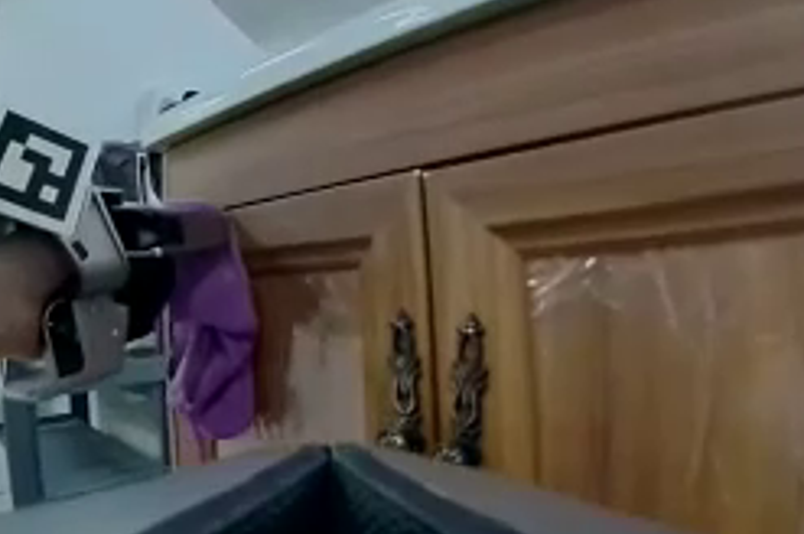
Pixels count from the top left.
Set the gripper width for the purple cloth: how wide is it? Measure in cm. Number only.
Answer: 6.5
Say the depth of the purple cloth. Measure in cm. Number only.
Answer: 34.4
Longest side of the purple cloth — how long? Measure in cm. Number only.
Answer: 14.3
